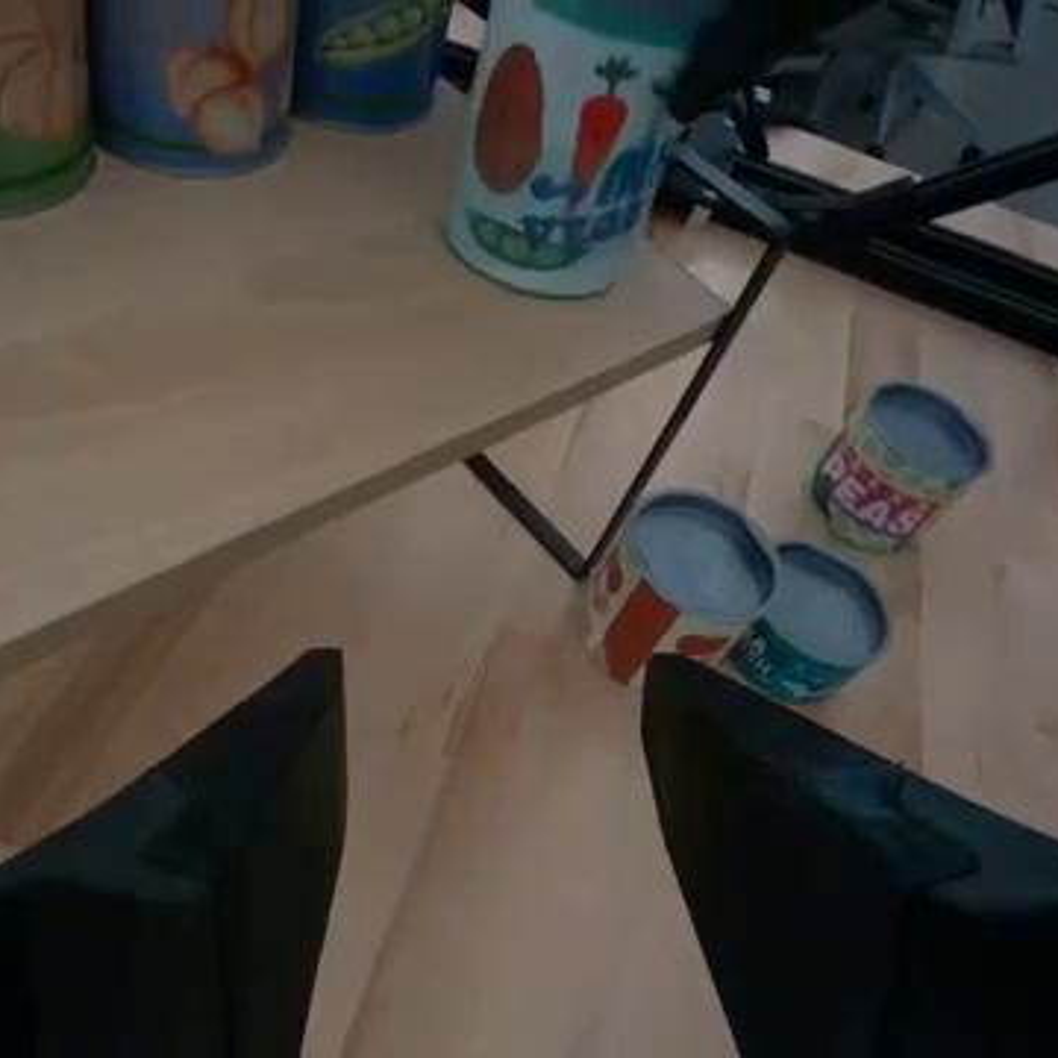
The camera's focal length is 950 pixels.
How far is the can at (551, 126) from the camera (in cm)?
27.3
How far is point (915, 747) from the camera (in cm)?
40.1
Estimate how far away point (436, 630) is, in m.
0.387
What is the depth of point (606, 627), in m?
0.382
